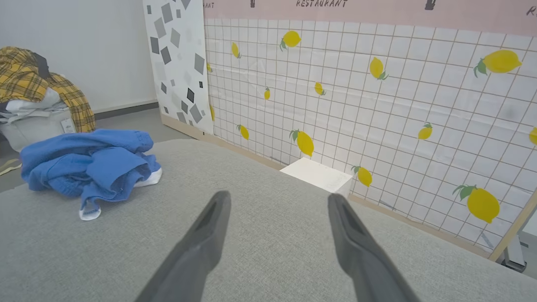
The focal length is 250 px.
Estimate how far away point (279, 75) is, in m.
0.93
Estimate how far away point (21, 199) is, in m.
0.36
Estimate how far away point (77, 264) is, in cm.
25.3
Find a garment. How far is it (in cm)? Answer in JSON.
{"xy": [88, 164], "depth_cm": 35.4}
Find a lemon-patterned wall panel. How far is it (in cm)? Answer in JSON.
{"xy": [400, 98], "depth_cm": 70.3}
